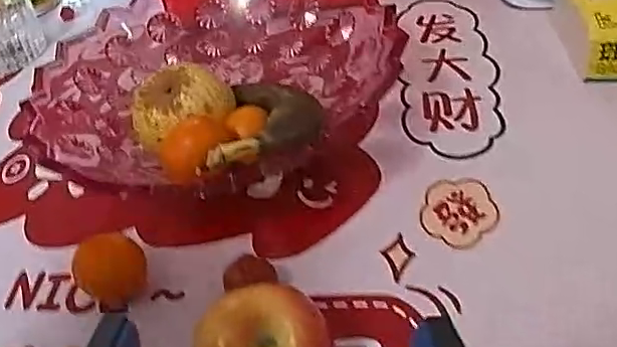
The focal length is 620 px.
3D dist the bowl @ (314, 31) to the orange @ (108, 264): 25 cm
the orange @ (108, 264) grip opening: 5 cm
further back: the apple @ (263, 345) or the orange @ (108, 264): the orange
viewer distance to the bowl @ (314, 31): 48 cm
